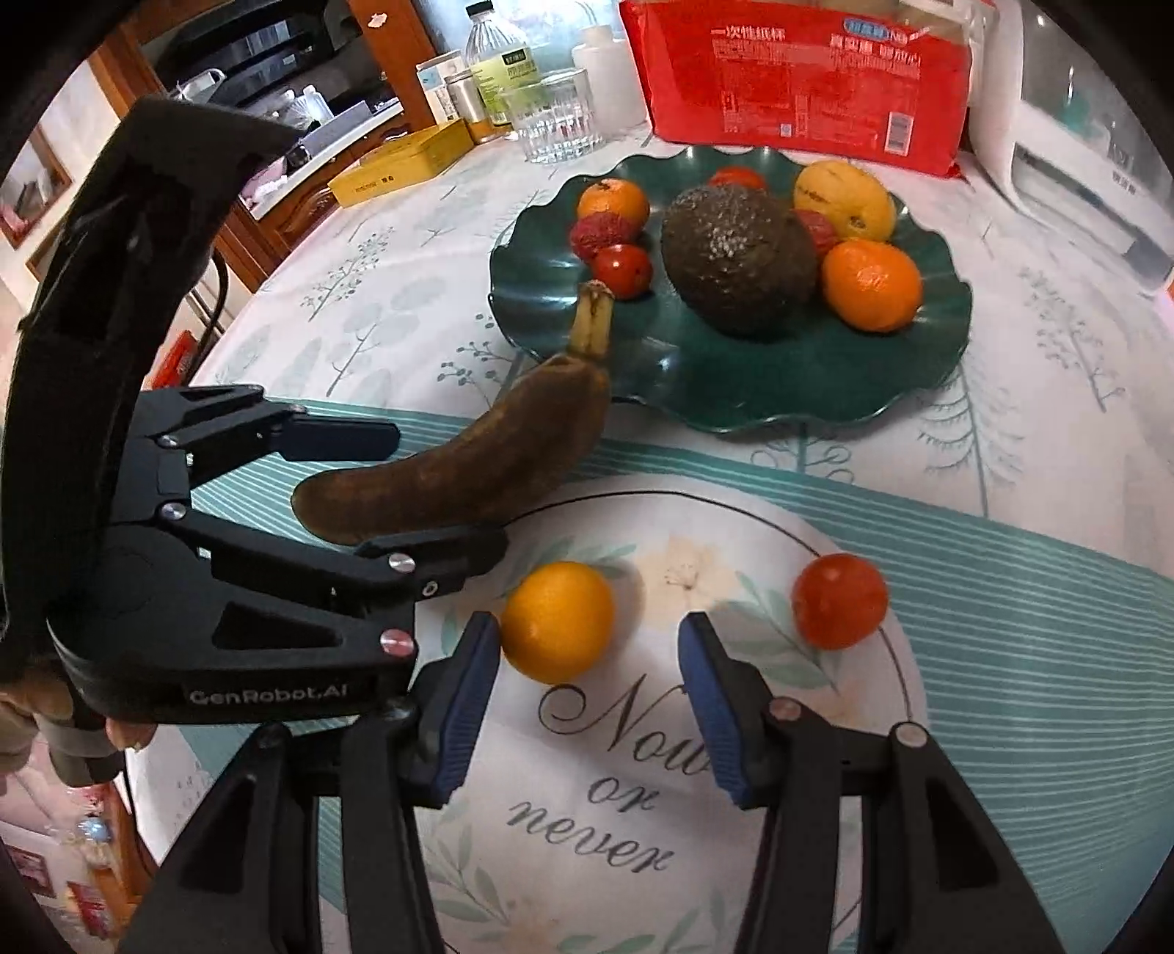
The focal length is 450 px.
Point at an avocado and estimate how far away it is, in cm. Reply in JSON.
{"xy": [739, 256], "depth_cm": 13.2}
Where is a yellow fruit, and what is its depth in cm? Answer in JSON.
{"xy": [556, 621], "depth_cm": 11.3}
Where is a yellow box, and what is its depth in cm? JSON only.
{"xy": [417, 157], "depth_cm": 36.3}
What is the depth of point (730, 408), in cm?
14.5
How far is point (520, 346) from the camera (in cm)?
16.7
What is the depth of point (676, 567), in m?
0.144
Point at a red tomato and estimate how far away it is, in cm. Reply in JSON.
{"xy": [841, 594], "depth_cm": 10.6}
